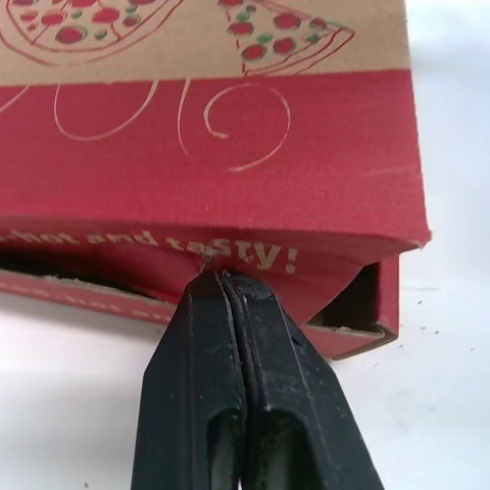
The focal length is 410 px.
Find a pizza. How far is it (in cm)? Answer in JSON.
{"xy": [279, 38], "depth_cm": 10.8}
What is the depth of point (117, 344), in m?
0.16
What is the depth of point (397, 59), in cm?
9.5
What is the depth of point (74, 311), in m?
0.17
